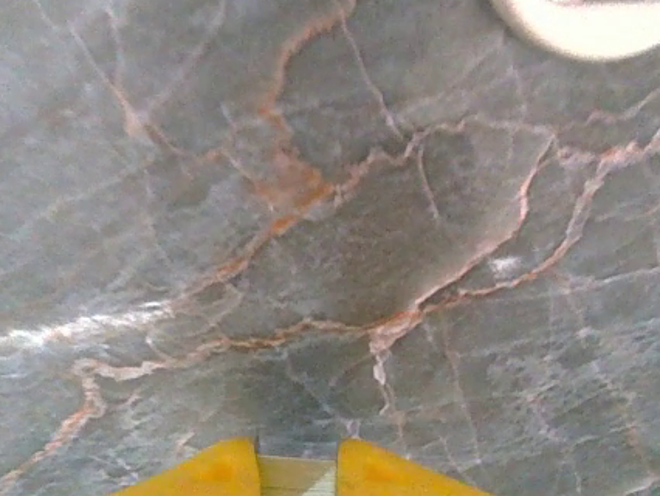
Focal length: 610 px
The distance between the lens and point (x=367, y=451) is 8.6 cm.
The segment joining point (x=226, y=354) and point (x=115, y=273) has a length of 2.2 cm.
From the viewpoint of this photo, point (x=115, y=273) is 9.1 cm away.
